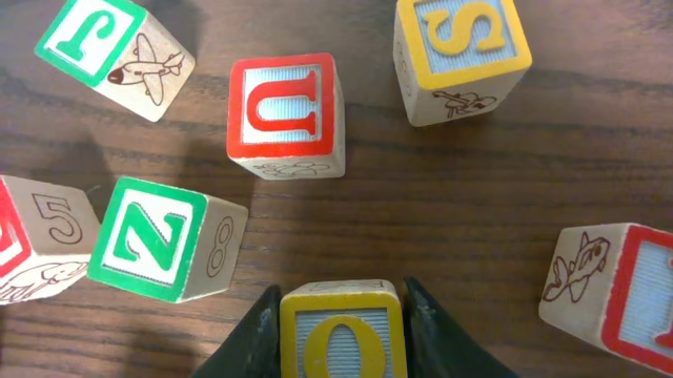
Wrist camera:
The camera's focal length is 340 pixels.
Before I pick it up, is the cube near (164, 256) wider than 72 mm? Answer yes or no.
no
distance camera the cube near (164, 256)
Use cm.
9.1
